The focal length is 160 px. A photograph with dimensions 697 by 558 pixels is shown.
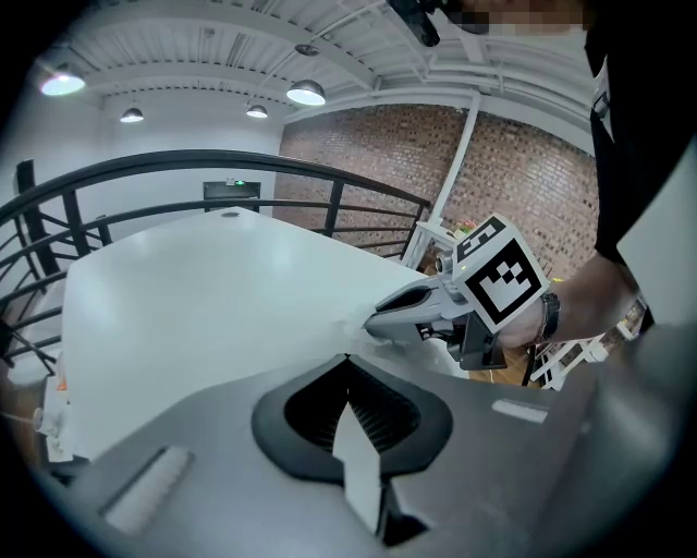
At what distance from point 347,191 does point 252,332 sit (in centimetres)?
331.4

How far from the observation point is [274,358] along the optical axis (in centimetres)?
16.6

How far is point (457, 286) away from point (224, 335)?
251 millimetres

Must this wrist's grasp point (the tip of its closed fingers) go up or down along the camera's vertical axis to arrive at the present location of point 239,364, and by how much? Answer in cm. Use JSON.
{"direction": "down", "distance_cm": 4.2}

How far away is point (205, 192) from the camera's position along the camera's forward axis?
3708 millimetres

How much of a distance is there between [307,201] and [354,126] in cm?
287.0

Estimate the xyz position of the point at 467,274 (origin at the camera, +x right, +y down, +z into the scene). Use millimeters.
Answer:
(89, -2, 109)

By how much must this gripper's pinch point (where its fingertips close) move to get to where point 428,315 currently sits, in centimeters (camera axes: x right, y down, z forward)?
(6.7, -1.6, 3.9)

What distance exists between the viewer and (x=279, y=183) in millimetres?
4954

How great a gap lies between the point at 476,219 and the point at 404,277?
6.629 ft

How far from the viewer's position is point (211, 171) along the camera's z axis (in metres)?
3.481

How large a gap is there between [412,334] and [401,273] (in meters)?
0.281

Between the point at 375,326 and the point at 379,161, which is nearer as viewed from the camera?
the point at 375,326

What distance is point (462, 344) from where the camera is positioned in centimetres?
15.0

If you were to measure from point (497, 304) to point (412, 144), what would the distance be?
9.236 ft

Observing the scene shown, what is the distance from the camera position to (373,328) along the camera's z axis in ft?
0.647

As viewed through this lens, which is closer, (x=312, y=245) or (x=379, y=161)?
(x=312, y=245)

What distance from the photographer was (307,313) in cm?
23.7

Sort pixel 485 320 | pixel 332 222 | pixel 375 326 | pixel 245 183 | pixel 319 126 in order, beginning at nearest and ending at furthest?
pixel 485 320
pixel 375 326
pixel 332 222
pixel 319 126
pixel 245 183

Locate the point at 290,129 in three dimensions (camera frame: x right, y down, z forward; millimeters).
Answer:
(-1865, -4577, 3918)

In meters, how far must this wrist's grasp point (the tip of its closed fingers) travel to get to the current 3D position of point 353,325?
0.133

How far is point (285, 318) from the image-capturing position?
0.218 m

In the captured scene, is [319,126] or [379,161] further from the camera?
[319,126]

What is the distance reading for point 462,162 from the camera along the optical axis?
5.219 ft

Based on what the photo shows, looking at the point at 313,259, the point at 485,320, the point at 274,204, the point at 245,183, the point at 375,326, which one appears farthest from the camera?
the point at 245,183

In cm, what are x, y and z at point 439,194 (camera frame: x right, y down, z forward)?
(119.3, -110.7, 192.7)

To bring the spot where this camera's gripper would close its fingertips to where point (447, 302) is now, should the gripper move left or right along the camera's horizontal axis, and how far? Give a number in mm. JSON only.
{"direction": "right", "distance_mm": 87}
